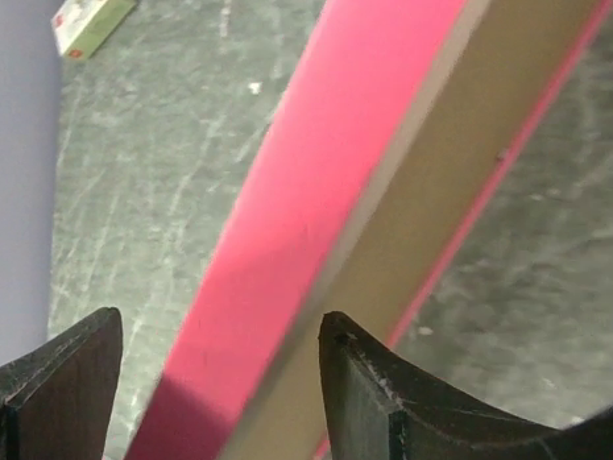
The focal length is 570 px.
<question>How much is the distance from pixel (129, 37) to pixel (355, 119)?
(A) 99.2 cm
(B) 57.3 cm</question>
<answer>(B) 57.3 cm</answer>
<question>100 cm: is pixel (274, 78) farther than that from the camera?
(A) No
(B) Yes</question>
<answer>(A) No</answer>
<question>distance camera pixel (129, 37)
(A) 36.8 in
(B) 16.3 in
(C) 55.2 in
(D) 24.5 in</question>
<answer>(D) 24.5 in</answer>
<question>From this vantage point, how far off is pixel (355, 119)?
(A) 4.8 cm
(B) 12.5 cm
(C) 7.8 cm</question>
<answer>(B) 12.5 cm</answer>
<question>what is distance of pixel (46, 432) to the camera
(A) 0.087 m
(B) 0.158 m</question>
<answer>(A) 0.087 m</answer>
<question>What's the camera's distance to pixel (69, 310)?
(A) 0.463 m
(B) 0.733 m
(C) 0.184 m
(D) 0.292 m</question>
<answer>(B) 0.733 m</answer>
